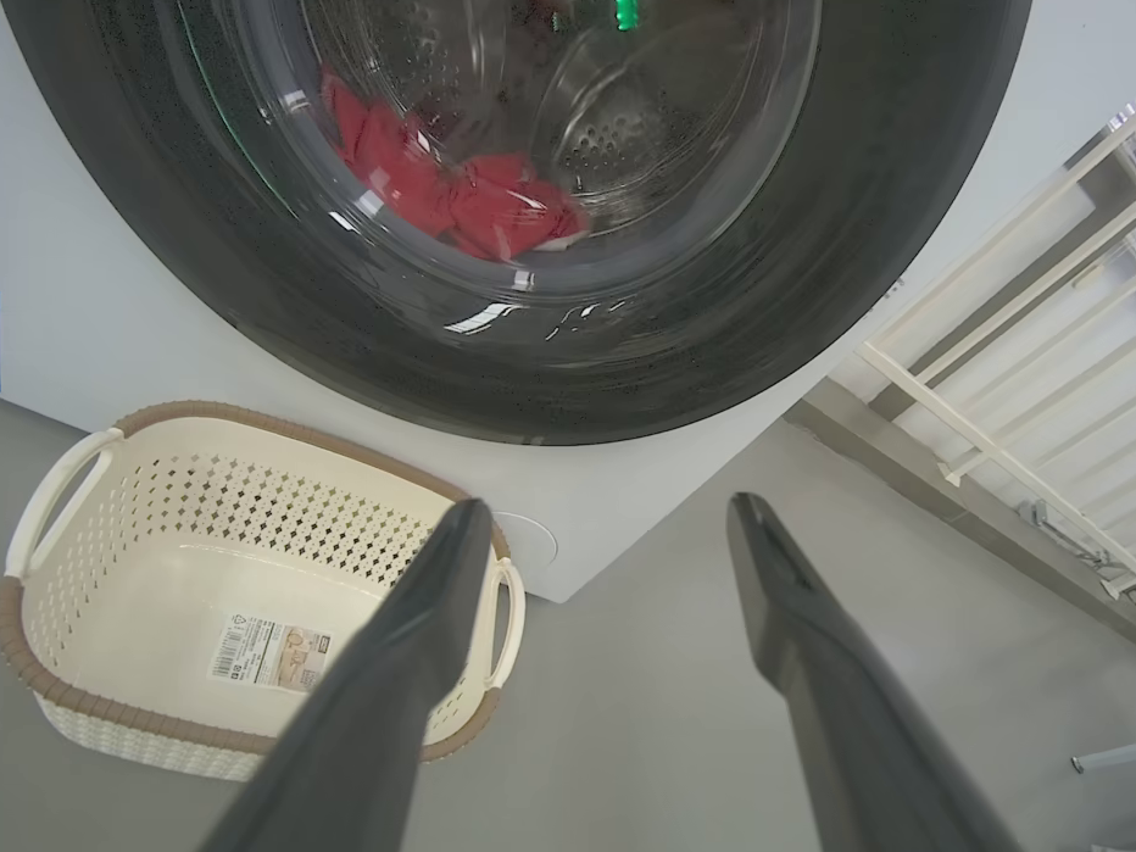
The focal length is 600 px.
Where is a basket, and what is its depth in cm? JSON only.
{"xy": [229, 543], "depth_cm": 50.6}
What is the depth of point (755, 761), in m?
0.731
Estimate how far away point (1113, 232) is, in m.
1.335
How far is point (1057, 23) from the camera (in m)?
0.306
